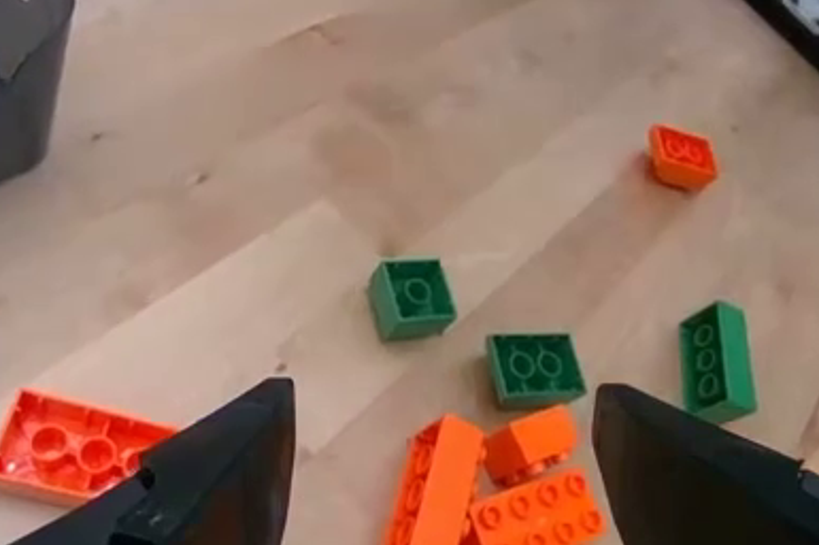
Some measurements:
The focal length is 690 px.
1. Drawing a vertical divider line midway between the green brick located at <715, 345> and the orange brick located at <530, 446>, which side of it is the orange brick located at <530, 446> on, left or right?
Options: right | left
left
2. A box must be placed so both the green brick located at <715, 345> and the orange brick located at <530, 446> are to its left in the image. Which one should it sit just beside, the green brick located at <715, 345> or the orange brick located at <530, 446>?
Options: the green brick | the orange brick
the green brick
